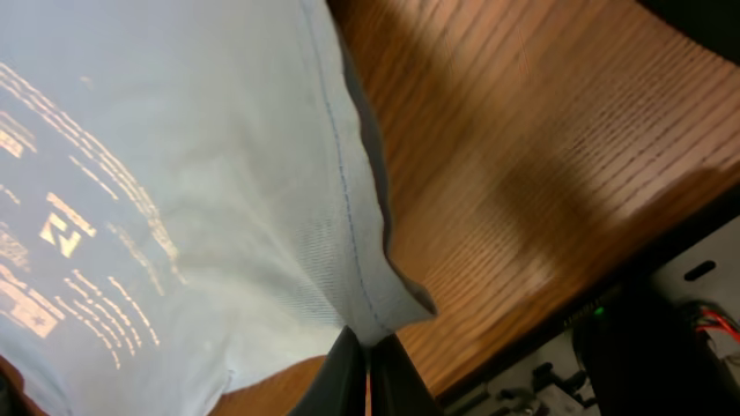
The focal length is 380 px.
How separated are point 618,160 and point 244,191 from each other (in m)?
0.224

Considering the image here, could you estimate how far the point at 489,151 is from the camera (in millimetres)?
234

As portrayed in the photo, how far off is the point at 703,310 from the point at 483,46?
0.206m

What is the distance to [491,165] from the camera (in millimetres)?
237

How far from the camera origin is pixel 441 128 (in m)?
0.236

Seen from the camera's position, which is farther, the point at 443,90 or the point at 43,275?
the point at 43,275

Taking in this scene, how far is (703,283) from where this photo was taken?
217 mm

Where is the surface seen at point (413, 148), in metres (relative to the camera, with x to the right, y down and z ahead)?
(0.030, -0.038, 0.246)

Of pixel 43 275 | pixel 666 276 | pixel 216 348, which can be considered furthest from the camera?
pixel 43 275

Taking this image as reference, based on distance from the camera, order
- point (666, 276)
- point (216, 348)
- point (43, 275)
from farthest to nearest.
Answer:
1. point (43, 275)
2. point (216, 348)
3. point (666, 276)

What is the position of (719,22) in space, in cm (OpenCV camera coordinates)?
(16.9, -8.8, 17.9)

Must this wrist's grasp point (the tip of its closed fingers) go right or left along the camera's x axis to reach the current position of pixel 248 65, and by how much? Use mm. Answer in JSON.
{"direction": "left", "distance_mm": 65}

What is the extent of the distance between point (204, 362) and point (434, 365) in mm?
201

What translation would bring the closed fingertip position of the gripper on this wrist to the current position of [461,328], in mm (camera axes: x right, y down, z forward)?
(74, 61, 198)

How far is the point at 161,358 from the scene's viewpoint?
35.0cm

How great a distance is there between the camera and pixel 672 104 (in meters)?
0.199

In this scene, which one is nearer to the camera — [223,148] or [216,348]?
[223,148]

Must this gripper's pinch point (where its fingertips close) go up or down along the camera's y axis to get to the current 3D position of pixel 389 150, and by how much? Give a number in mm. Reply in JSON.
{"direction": "up", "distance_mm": 72}

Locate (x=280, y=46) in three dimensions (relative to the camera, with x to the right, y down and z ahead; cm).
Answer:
(-4.5, -8.3, 19.4)

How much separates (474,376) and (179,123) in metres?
0.276

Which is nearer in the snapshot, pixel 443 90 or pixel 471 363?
pixel 443 90

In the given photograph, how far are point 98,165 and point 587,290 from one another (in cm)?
34.3

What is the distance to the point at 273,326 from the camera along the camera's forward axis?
28.2cm

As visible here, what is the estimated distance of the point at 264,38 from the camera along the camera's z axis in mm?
196

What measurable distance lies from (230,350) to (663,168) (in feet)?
1.084

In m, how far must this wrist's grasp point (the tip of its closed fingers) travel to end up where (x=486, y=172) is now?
0.173

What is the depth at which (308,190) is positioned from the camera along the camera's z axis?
22.0cm
